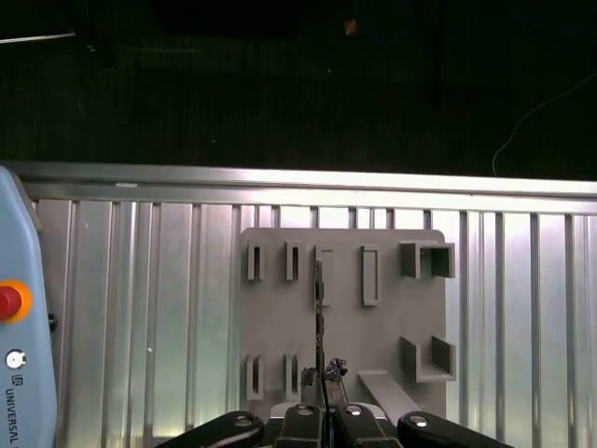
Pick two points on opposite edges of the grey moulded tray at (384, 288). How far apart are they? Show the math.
Real span: about 20.5 cm
Edges: (241, 324), (444, 320)
Span in the image = sqrt((444 - 241)^2 + (324 - 320)^2) = 203 px
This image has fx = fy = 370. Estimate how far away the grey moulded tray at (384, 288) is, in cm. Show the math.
Depth = focal length * real span / span in the image = 370 * 20.5 / 203 = 37.4 cm
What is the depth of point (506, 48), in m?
1.253
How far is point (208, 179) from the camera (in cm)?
37.1
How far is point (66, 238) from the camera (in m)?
0.360
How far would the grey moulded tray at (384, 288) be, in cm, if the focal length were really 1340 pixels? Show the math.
Depth = focal length * real span / span in the image = 1340 * 20.5 / 203 = 135.3 cm
